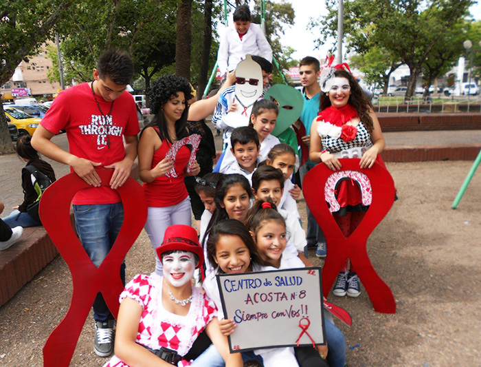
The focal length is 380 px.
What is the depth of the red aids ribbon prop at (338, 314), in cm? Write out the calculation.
Edge pixels: (323, 301), (351, 321)
Actual size ≈ 20.2 cm
Size in the image = sqrt((351 - 323)^2 + (321 - 301)^2) = 34 px
Depth = focal length * actual size / size in the image = 380 * 20.2 / 34 = 225.8 cm
